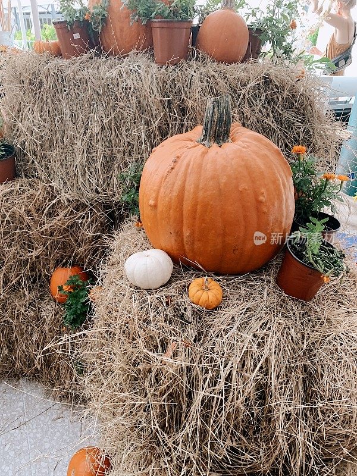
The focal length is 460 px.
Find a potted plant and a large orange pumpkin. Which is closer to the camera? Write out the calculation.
Potted plant: at (314, 192), depth: about 112.3 cm
Large orange pumpkin: at (217, 195), depth: about 95.9 cm
Compare the depths: 95.9 < 112.3
Answer: large orange pumpkin
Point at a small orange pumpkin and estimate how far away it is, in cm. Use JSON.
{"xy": [63, 279], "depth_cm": 130.2}
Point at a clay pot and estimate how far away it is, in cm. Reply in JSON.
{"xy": [298, 276], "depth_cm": 93.6}
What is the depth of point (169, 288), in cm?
98.3
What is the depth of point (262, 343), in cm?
89.4
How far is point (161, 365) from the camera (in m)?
0.863
